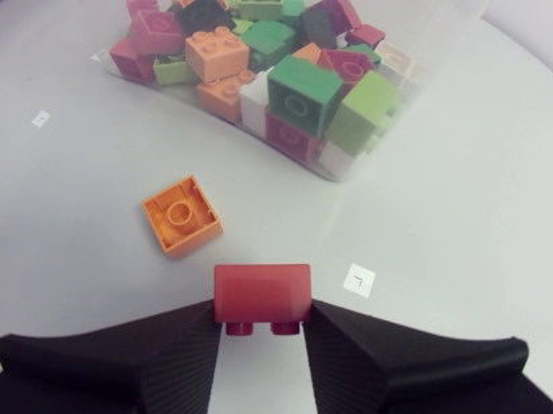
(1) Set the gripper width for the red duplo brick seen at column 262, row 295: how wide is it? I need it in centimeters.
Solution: 1.9
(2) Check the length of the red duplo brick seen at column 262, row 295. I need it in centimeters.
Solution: 3.0
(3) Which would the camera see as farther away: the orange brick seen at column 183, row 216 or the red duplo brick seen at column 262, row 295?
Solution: orange brick
